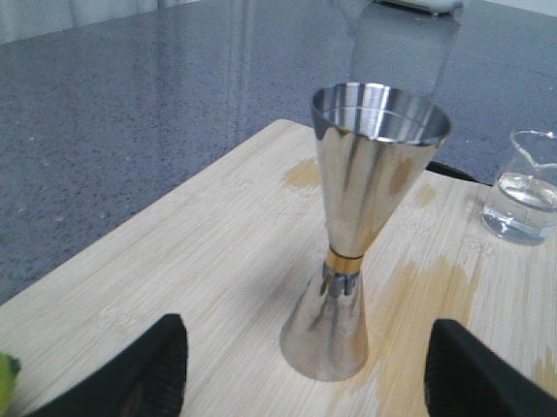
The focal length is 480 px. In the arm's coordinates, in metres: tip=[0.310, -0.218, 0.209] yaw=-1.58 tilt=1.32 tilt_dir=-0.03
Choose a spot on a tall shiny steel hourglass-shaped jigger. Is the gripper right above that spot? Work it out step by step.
Tall shiny steel hourglass-shaped jigger: at (359, 157)
Spot straight below the gripper: below the image
Offset right in the image ≈ 0.012 m
Offset up in the image ≈ 0.056 m
Image right, in the arm's axes = (cos(yaw), sin(yaw)) = (cos(-1.58), sin(-1.58)) = (-0.009, -1.000)
Image up, in the arm's axes = (-sin(yaw), cos(yaw)) = (1.000, -0.009)
Move = offset right * image right + offset up * image up = 0.012 * (-0.009, -1.000) + 0.056 * (1.000, -0.009) = (0.056, -0.013) m
Target = tip + move = (0.310, -0.218) + (0.056, -0.013) = (0.366, -0.231) m
Distance to move = sqrt(0.056^2 + (-0.013)^2) = 0.057 m
Lined up (within 0.02 m)? 0.057 >= 0.02, so no
